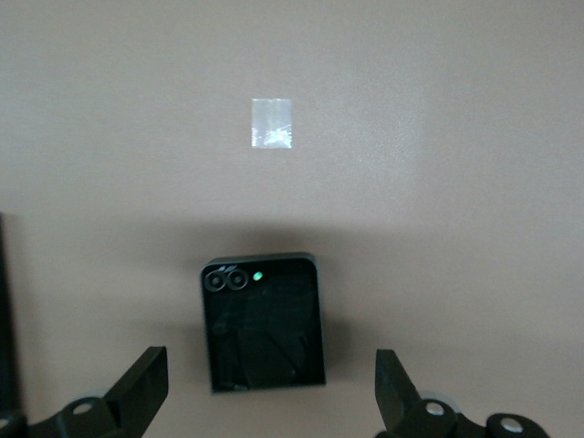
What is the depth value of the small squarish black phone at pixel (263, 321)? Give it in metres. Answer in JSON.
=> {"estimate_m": 0.208}
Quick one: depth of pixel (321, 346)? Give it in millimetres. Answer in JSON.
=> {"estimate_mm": 210}
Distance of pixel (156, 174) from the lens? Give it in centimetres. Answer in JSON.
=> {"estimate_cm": 21.7}
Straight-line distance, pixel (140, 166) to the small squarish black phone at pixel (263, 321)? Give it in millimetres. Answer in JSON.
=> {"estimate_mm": 120}
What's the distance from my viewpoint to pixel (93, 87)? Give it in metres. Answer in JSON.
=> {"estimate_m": 0.211}
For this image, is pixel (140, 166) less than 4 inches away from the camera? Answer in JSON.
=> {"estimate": false}
